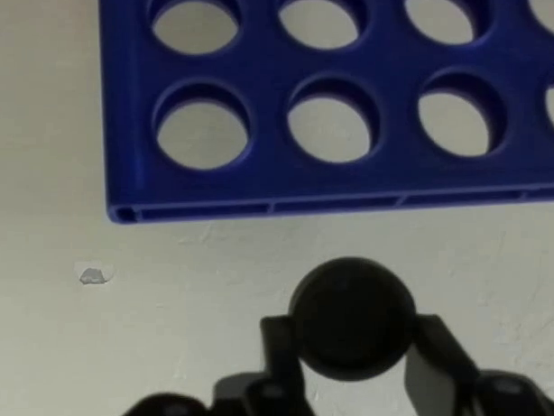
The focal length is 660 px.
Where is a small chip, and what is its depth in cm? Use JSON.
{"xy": [93, 276], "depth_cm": 34.8}
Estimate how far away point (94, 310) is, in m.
0.344
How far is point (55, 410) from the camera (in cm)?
33.2
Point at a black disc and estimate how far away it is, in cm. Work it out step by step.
Position in the image: (353, 318)
Edge pixels: (290, 319), (415, 319)
Size in pixels = 415 − 290 = 125 px
Actual size ≈ 3.0 cm
Distance from the camera = focal length × actual size ÷ size in pixels = 660 × 3.0 ÷ 125 = 15.8 cm
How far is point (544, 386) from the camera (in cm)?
37.0
